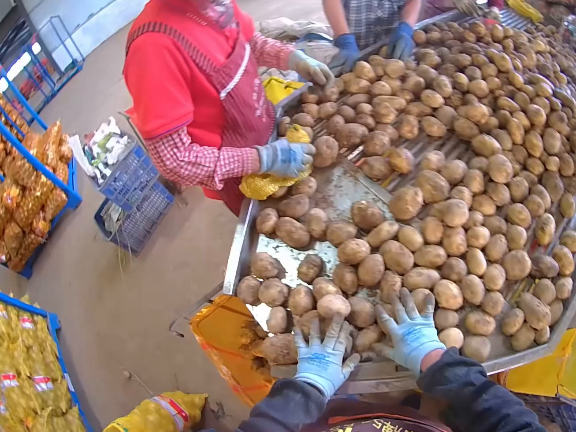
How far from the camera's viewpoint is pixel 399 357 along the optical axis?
40.6cm

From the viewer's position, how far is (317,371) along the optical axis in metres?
0.41

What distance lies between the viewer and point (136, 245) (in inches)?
66.40

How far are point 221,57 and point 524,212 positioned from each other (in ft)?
2.46

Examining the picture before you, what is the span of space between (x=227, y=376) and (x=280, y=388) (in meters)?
0.27

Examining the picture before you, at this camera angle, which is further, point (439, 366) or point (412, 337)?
point (412, 337)

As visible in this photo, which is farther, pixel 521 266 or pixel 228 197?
pixel 228 197

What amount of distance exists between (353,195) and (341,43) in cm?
60.1

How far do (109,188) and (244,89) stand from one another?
1.23 meters

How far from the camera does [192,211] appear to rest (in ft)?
5.66

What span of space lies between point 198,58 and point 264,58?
336 millimetres

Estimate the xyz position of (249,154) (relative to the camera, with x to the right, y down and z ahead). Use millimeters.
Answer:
(-87, -135, 581)

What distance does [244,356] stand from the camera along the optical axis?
2.972ft

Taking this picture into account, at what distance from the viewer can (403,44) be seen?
28.00 inches

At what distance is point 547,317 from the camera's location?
0.33 meters

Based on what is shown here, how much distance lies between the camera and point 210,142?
1.907 ft

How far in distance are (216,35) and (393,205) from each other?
0.53 m

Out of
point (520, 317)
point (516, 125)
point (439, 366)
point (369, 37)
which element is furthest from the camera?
point (369, 37)

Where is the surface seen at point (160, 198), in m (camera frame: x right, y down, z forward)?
(-0.889, -0.119, 1.730)

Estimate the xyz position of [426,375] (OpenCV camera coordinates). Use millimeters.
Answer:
(215, 261, 341)

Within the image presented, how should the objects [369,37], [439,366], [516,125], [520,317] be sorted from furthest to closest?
1. [369,37]
2. [516,125]
3. [520,317]
4. [439,366]

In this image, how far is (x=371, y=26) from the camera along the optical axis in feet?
2.94

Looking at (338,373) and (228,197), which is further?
(228,197)
